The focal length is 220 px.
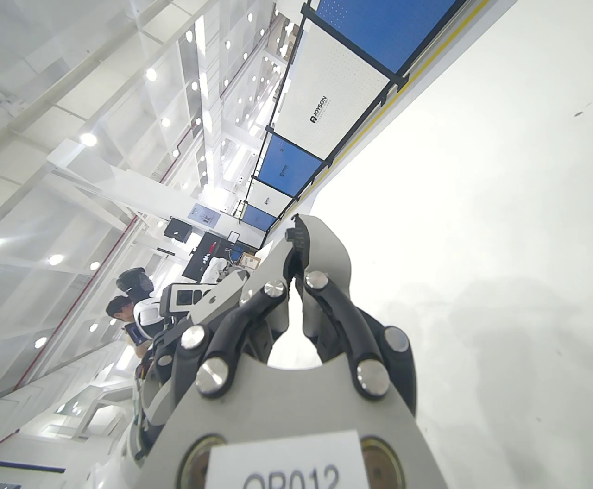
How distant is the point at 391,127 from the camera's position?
404 mm

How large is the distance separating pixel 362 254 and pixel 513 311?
7.23 inches

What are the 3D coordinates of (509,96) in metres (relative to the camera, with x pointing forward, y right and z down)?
(0.195, 0.196, -0.128)

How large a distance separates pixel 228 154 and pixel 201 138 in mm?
1050

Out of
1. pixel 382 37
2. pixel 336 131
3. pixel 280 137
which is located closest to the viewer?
pixel 382 37

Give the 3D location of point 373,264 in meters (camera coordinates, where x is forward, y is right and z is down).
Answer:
(0.275, 0.098, 0.040)

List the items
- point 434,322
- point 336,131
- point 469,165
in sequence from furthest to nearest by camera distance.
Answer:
point 336,131 > point 469,165 > point 434,322

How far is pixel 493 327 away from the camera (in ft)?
0.448

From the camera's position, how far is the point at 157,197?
4919mm

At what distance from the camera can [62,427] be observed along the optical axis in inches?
181.20

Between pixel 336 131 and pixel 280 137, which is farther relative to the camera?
pixel 280 137

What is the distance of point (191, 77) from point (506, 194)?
8189mm

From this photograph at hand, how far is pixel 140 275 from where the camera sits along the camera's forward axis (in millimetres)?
1532

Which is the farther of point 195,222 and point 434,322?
point 195,222

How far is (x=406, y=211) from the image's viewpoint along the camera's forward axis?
262mm

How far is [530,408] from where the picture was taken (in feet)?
0.352

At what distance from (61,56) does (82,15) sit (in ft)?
3.135

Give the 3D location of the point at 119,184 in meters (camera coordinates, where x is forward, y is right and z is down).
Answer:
(4.658, -4.088, -1.119)

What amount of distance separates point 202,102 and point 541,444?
8239 mm

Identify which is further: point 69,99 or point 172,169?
point 172,169

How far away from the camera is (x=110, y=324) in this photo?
603.3cm

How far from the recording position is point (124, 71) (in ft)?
15.348

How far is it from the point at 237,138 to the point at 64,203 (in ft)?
14.920
